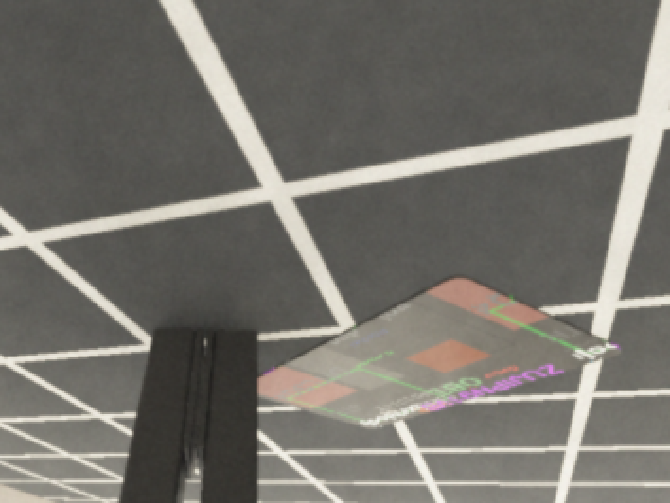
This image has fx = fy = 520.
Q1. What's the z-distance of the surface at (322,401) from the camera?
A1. about 6.6 in

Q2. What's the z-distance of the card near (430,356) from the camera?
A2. about 5.5 in

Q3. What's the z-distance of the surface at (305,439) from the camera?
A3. about 8.1 in

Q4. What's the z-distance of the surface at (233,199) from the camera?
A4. about 3.4 in

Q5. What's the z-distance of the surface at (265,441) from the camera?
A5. about 8.3 in

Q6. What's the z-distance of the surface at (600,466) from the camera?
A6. about 8.8 in

